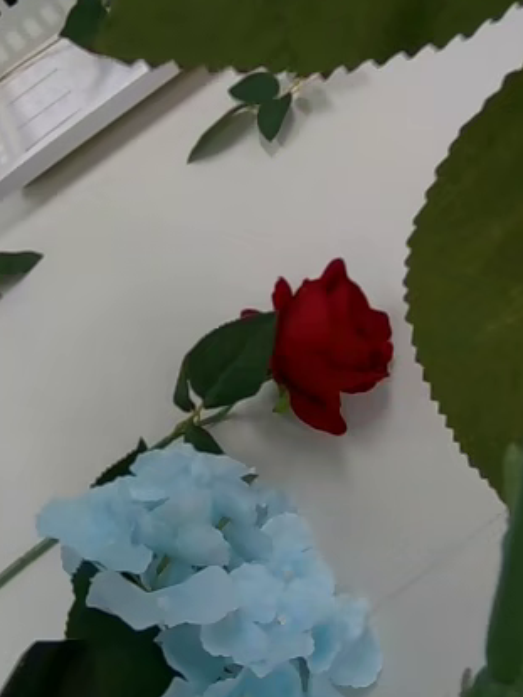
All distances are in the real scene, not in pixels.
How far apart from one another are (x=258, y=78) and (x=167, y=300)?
0.23 metres

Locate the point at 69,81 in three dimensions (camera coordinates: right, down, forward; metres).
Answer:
(-0.208, -0.290, 0.716)

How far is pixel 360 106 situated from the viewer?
1.721 feet

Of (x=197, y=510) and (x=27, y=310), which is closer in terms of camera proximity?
(x=197, y=510)

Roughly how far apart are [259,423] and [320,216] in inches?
6.47

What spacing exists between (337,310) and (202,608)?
0.554ft

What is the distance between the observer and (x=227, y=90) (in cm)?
61.0

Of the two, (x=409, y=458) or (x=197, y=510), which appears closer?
(x=197, y=510)

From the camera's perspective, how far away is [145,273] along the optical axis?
1.752ft

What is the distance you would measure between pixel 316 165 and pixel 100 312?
0.21 m

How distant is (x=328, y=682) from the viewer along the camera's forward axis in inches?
12.04

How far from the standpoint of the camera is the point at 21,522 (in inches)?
18.22

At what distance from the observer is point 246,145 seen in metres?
0.56

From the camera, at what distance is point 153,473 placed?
0.33 meters

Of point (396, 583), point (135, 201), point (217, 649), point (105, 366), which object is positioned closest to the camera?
point (217, 649)

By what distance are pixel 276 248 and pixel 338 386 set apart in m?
0.15

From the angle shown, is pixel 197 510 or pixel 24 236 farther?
pixel 24 236

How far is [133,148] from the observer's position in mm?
626

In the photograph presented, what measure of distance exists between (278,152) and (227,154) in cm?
5.0

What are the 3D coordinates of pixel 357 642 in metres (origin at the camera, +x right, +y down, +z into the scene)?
(0.046, 0.142, 0.320)

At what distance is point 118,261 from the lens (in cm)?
55.5

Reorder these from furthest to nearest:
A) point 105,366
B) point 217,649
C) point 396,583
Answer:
point 105,366, point 396,583, point 217,649

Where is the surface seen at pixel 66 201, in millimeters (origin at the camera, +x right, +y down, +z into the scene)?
(-184, -140, 629)
